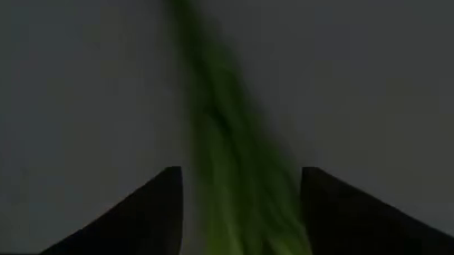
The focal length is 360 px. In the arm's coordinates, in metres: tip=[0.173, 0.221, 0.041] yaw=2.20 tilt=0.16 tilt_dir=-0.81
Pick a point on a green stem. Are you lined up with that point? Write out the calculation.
Green stem: at (230, 197)
Spot straight below the gripper: (253, 125)
Offset right in the image ~ -0.008 m
Offset up in the image ~ -0.031 m
Image right, in the arm's axes = (cos(yaw), sin(yaw)) = (cos(2.20), sin(2.20)) = (-0.589, 0.808)
Image up, in the arm's axes = (-sin(yaw), cos(yaw)) = (-0.808, -0.589)
Move = offset right * image right + offset up * image up = -0.008 * (-0.589, 0.808) + (-0.031) * (-0.808, -0.589) = (0.030, 0.012) m
Goal = tip + move = (0.173, 0.221) + (0.030, 0.012) = (0.203, 0.233) m
Distance to move = sqrt(0.030**2 + 0.012**2) = 0.032 m
Lined up (within 0.02 m)? 0.032 >= 0.02, so no
